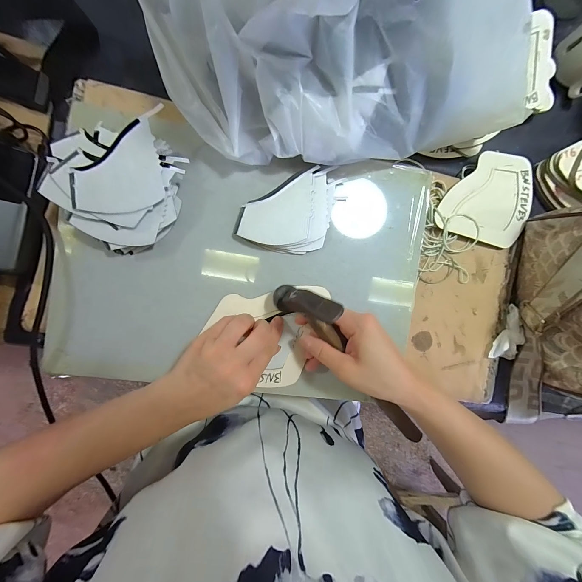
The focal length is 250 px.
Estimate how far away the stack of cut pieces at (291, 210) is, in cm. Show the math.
Opposite edges: (240, 211), (331, 211)
True size ≈ 10.1 cm
Apparent size = 331 - 240 = 91 px
Depth = focal length * true size / apparent size = 250 * 10.1 / 91 = 27.7 cm
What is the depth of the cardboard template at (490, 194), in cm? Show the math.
Opposite edges: (502, 153), (474, 240)
True size ≈ 11.9 cm
Apparent size = sqrt((502 - 474)^2 + (240 - 153)^2) = 91 px
Depth = focal length * true size / apparent size = 250 * 11.9 / 91 = 32.7 cm
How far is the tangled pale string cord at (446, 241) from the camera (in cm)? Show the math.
Opposite edges: (435, 178), (419, 275)
True size ≈ 12.5 cm
Apparent size = sqrt((435 - 419)^2 + (275 - 178)^2) = 98 px
Depth = focal length * true size / apparent size = 250 * 12.5 / 98 = 31.9 cm
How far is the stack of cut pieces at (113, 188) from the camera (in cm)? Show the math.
Opposite edges: (66, 219), (189, 161)
True size ≈ 13.5 cm
Apparent size = sqrt((189 - 66)^2 + (219 - 161)^2) = 136 px
Depth = focal length * true size / apparent size = 250 * 13.5 / 136 = 24.8 cm
